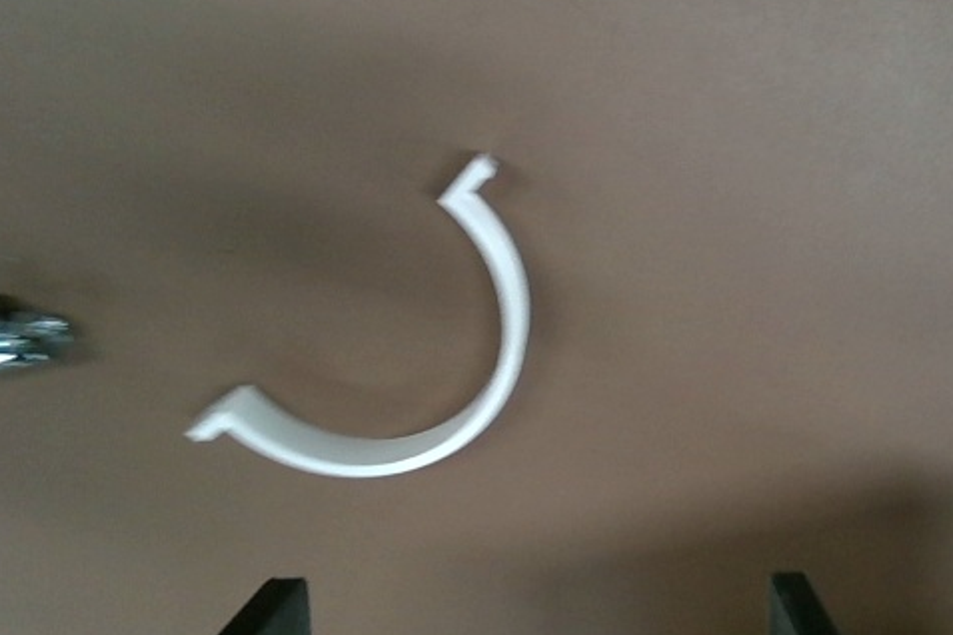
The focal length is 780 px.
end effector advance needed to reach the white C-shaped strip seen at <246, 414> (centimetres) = 20.7
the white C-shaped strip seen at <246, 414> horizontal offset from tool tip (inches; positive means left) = 6.2
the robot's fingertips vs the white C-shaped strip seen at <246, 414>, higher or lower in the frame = lower
